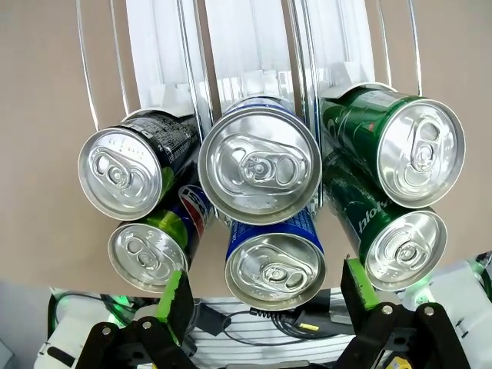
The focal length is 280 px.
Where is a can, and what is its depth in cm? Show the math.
Location: (275, 268)
Endpoints: (225, 271), (323, 254)
Apparent span = √((323 - 225)² + (271 - 254)²) = 99 px
Actual span ≈ 4.9 cm
Distance from the camera = focal length × actual span / apparent span = 280 × 4.9 / 99 = 13.9 cm
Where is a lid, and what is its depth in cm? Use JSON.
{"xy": [120, 177], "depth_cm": 13.5}
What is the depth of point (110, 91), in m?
0.237
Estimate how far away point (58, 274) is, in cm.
34.0
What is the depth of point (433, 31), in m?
0.198
